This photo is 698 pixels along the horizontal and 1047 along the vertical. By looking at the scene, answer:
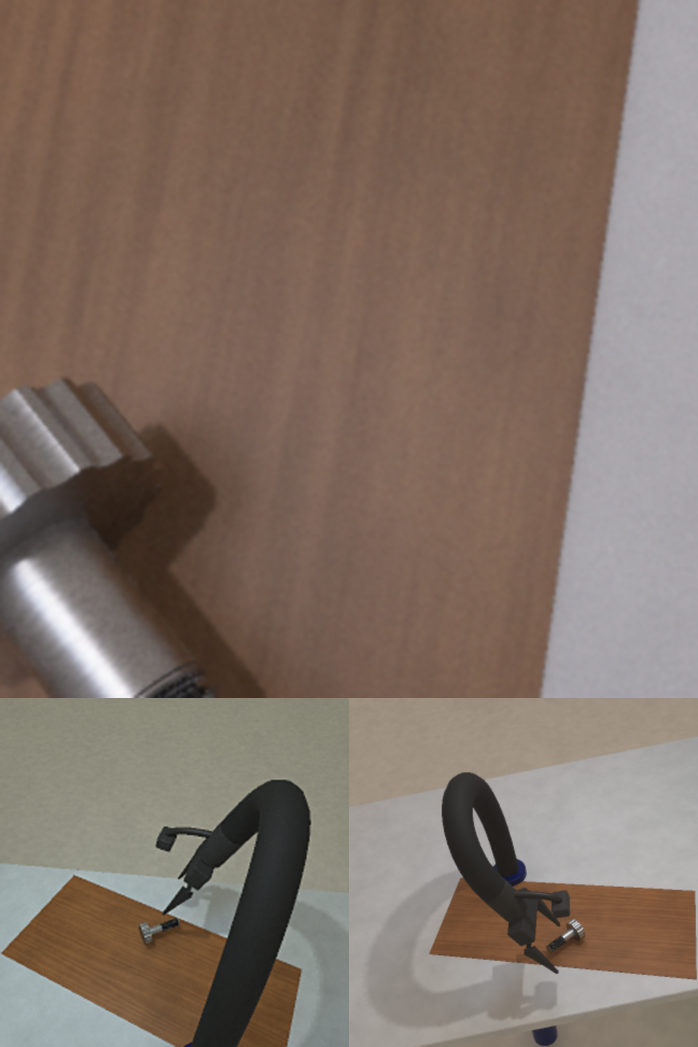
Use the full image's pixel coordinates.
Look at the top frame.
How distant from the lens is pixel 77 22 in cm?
23.9

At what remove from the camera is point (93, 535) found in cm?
19.3

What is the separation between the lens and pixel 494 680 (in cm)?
19.9

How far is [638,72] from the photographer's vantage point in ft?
0.704

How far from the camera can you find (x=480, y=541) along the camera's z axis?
204mm

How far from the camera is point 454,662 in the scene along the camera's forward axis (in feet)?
0.659
